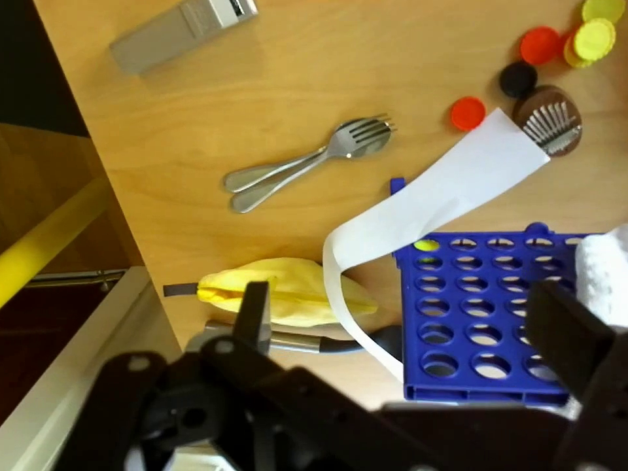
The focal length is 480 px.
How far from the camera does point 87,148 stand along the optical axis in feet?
4.644

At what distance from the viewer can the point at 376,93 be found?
463 millimetres

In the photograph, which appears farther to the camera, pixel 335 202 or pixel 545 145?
pixel 335 202

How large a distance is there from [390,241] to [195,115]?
0.783 ft

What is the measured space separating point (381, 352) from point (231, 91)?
314mm

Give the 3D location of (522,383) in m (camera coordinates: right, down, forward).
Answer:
(0.139, 0.099, 0.321)

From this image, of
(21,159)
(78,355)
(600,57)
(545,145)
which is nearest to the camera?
(600,57)

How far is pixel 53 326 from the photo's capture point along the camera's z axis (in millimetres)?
1454

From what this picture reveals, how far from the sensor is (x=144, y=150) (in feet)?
1.732

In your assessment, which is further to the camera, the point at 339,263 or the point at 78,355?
the point at 78,355

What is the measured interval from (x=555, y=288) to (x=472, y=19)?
346 mm

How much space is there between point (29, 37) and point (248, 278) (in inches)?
43.71

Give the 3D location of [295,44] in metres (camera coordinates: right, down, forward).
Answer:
(-0.017, -0.179, 0.450)

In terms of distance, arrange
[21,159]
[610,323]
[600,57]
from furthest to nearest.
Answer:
[21,159] > [600,57] > [610,323]

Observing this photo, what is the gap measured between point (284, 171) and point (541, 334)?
387 millimetres

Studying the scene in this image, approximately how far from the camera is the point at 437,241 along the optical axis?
0.482 meters

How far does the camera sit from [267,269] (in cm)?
55.5

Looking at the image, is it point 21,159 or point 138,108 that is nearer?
point 138,108

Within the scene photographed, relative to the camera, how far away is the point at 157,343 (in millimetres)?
1276

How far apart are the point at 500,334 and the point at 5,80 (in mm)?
1452

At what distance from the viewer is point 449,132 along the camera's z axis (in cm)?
47.3

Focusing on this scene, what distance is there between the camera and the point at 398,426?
88mm

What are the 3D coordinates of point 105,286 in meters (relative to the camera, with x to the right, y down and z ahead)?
(-0.692, 0.169, 1.589)
